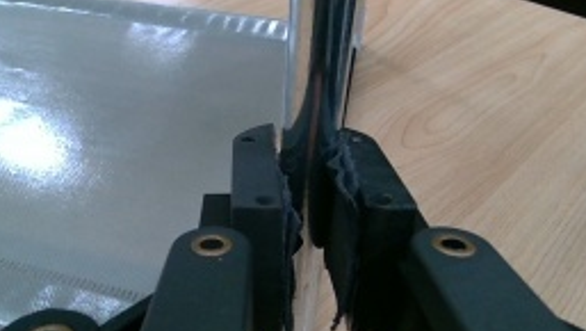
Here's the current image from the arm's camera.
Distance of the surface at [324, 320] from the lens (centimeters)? 17.3 cm
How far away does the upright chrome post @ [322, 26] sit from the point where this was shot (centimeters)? 7.8 cm
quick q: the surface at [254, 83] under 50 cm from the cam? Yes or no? yes
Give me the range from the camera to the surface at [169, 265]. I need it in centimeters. 6.9 cm
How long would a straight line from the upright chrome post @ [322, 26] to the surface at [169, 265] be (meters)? 0.043 m
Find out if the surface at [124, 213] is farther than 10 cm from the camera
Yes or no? yes
